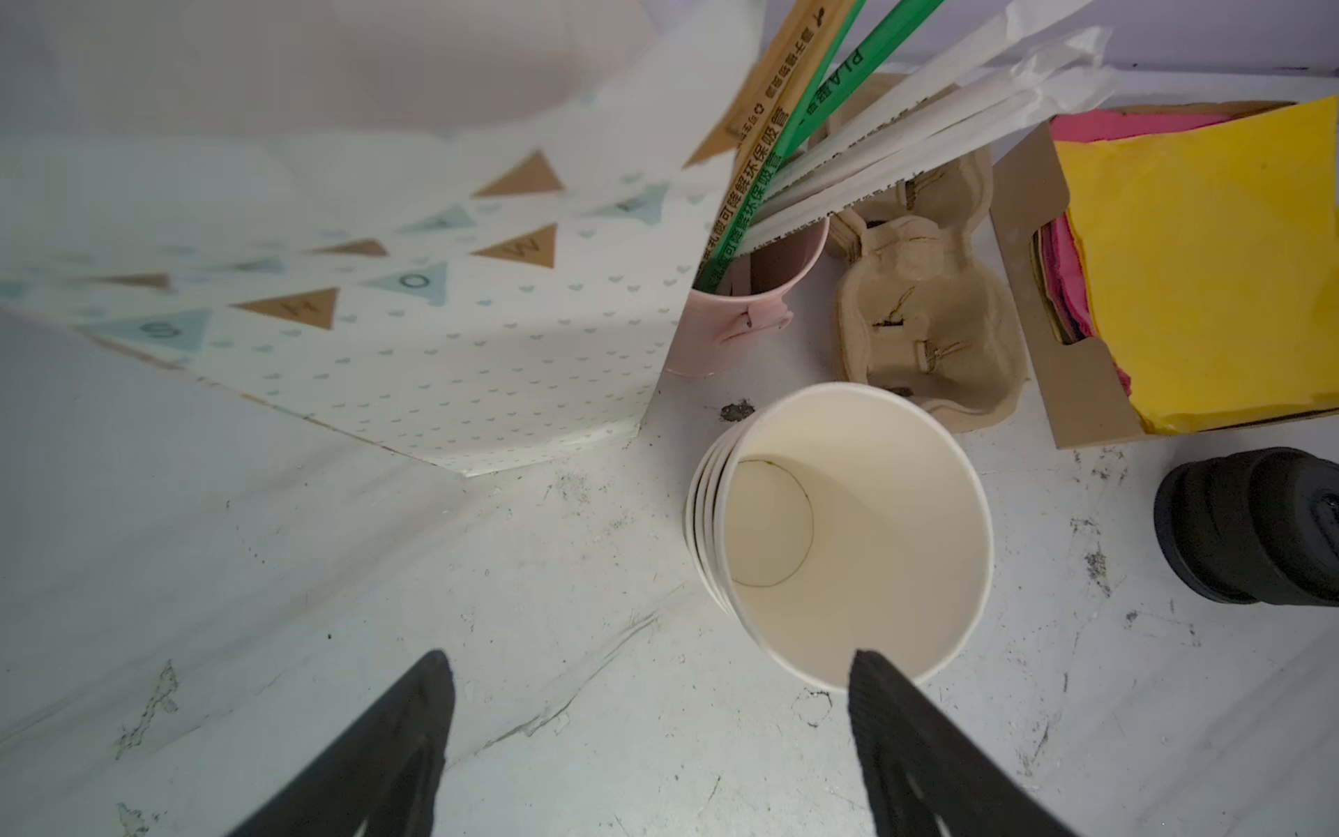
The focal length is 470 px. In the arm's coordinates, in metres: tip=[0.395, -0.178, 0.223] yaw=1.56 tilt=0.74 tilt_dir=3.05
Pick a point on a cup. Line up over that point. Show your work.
Cup: pixel (722, 323)
Where the gripper would land: (628, 598)
Gap right in the image ~ 0.043 m
Gap up in the image ~ 0.125 m
Image right, in the arm's axes = (cos(yaw), sin(yaw)) = (cos(1.56), sin(1.56)) = (0.011, 1.000)
Image up, in the arm's axes = (-sin(yaw), cos(yaw)) = (-1.000, 0.011)
Move = gap right * image right + gap up * image up = 0.043 * (0.011, 1.000) + 0.125 * (-1.000, 0.011) = (-0.125, 0.044) m
New position = tip + move = (0.395, -0.178) + (-0.125, 0.044) = (0.270, -0.134) m
Length of the move = sqrt((-0.125)**2 + 0.044**2) = 0.133 m
Lined up to begin with (within 0.02 m)? 0.133 >= 0.02, so no
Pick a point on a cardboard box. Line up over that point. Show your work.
Cardboard box: pixel (1090, 411)
Where the gripper would land: (628, 598)
Gap right in the image ~ 0.297 m
Gap up in the image ~ 0.105 m
Image right, in the arm's axes = (cos(yaw), sin(yaw)) = (cos(1.56), sin(1.56)) = (0.011, 1.000)
Image up, in the arm's axes = (-sin(yaw), cos(yaw)) = (-1.000, 0.011)
Move = gap right * image right + gap up * image up = 0.297 * (0.011, 1.000) + 0.105 * (-1.000, 0.011) = (-0.102, 0.298) m
New position = tip + move = (0.395, -0.178) + (-0.102, 0.298) = (0.293, 0.120) m
Length of the move = sqrt((-0.102)**2 + 0.298**2) = 0.315 m
Lined up to begin with (within 0.02 m)? 0.315 >= 0.02, so no
